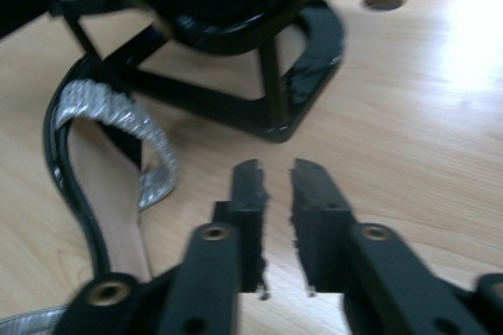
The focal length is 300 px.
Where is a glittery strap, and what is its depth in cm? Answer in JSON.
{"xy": [90, 101], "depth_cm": 18.4}
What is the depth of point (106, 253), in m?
0.172
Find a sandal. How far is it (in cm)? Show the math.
Pixel: (85, 140)
Opposite edges: (61, 191), (169, 145)
Size in the image = sqrt((169 - 61)^2 + (191 - 145)^2) = 117 px
Actual size ≈ 7.5 cm
Depth = focal length * actual size / size in the image = 300 * 7.5 / 117 = 19.2 cm
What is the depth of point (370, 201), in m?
0.212
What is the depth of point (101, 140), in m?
0.212
